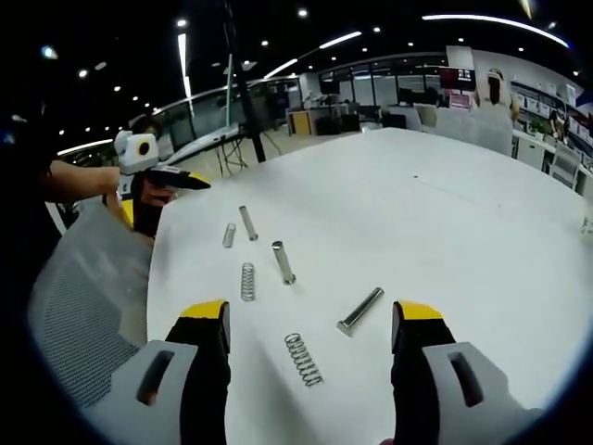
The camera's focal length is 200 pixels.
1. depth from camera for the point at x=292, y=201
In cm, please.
39.9 cm
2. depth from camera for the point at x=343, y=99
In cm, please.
504.7 cm
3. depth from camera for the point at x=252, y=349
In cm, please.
15.7 cm
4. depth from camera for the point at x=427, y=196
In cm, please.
33.1 cm
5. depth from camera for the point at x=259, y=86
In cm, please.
474.7 cm
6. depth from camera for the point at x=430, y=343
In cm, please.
7.7 cm
